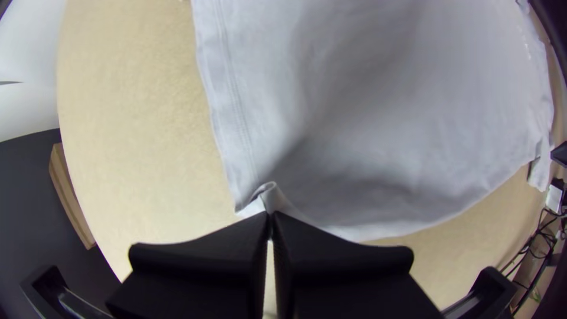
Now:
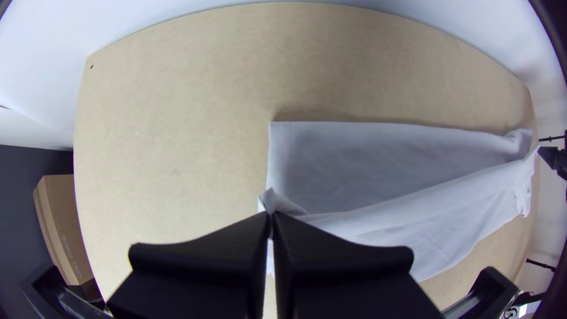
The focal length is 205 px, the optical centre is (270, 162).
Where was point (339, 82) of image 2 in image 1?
out of view
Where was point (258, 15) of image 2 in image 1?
out of view
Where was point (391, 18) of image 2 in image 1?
out of view
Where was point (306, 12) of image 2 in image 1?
out of view
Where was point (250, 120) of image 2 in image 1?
out of view
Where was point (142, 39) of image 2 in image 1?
out of view
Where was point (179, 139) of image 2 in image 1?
out of view
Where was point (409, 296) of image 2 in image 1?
on the gripper
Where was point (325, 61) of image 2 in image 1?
out of view
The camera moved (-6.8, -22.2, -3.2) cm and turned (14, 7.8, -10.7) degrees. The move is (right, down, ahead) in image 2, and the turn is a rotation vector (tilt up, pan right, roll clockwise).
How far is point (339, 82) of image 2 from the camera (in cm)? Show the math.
Same point in image 1: out of view, so can't triangulate
Depth by eye ≈ 18.4 cm
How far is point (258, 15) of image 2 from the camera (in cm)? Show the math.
Same point in image 1: out of view, so can't triangulate
Depth by eye ≈ 18.7 cm
